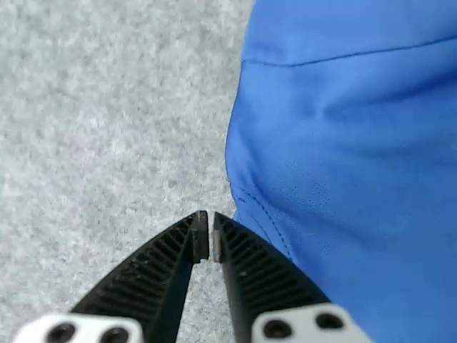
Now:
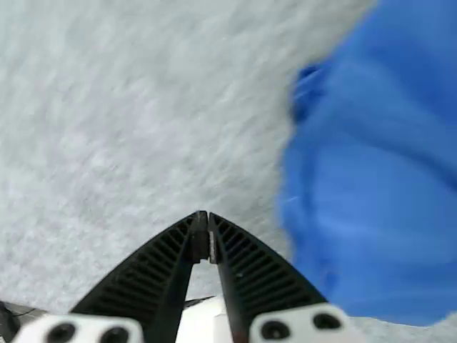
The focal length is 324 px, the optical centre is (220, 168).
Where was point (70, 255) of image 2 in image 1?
[67, 282]
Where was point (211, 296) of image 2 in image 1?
out of view
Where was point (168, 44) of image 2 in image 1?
out of view
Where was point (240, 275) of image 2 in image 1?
on the gripper
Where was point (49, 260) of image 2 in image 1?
[40, 288]
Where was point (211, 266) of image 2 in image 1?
hidden
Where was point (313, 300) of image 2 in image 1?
on the gripper
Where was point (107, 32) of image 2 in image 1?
out of view
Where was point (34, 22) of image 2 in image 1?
out of view
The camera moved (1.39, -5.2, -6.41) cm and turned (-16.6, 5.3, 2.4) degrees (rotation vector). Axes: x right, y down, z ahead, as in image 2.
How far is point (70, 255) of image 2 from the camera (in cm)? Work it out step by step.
In image 1: (67, 282)
Lens distortion: small
Without the rotation = (67, 282) rotated by (16.6, -5.3, -2.4) degrees = (42, 193)
Shift in y = 193 - 255 = -62 px
Pixels from centre = 193 - 168 = 25 px
Depth = (focal length * move down - pixels from centre * move ahead) / shift = (324 * (-5.2) - 25 * (-6.41)) / (-62) = (-1684.8 - (-160.25)) / (-62) = -1524.55 / (-62) = 24.6 cm
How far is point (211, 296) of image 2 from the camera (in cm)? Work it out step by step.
In image 1: out of view, so can't triangulate
Estimated depth ≈ 26.5 cm
